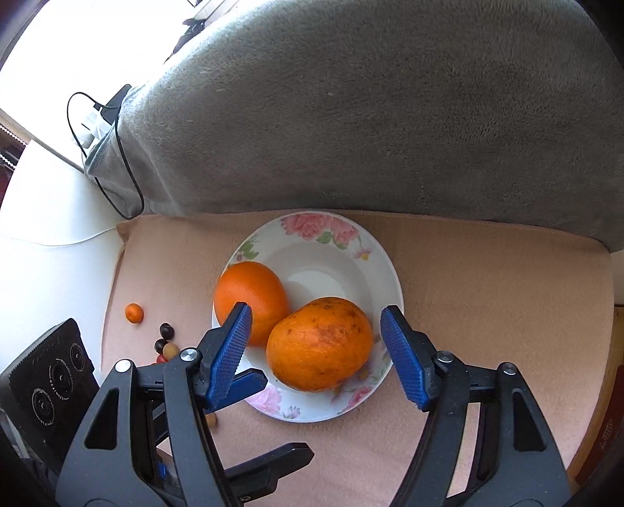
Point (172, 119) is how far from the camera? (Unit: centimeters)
Along the camera's viewing axis, point (172, 119) is 12.2 cm out.
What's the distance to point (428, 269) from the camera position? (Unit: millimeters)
The distance from the camera to point (428, 269) is 171 mm.
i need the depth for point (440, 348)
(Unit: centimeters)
The estimated depth of point (440, 348) from the camera is 15.0 cm.
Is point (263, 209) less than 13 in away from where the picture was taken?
Yes
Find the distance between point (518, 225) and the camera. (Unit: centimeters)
The depth of point (518, 225) is 13.9 cm.
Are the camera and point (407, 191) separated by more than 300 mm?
No
